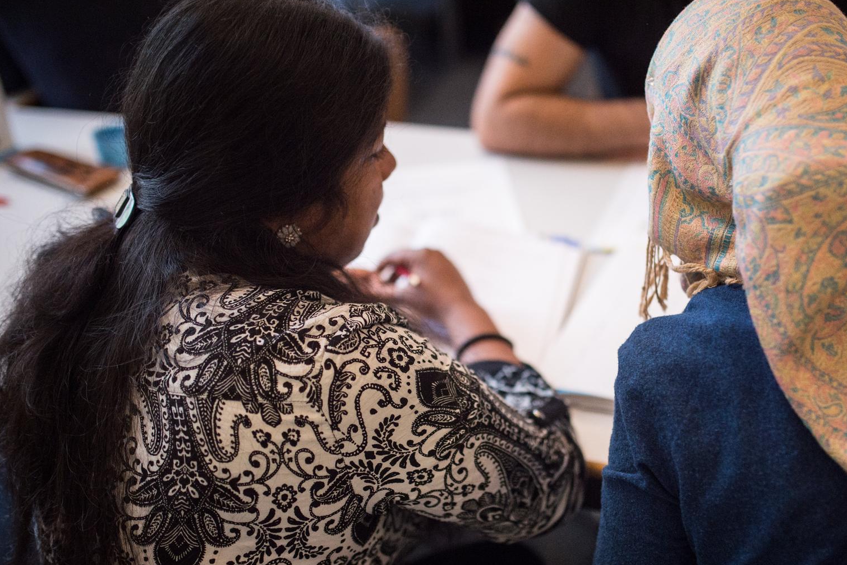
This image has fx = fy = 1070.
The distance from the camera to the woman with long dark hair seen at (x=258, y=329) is 35.4 inches.
